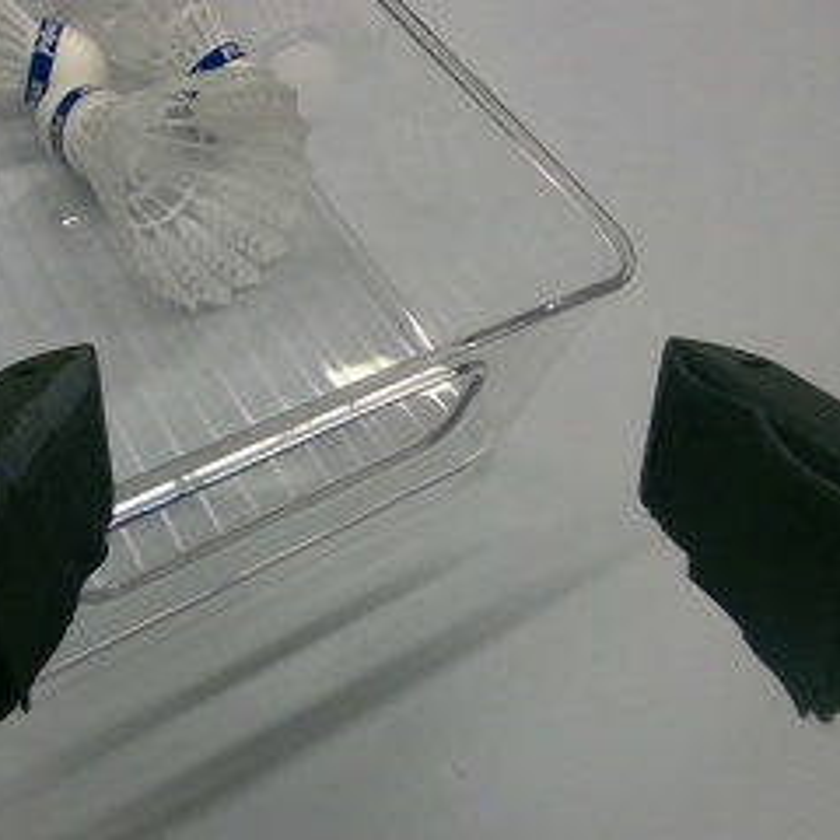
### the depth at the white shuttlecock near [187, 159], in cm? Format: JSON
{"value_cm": 21.9}

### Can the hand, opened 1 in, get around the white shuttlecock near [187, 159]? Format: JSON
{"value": false}

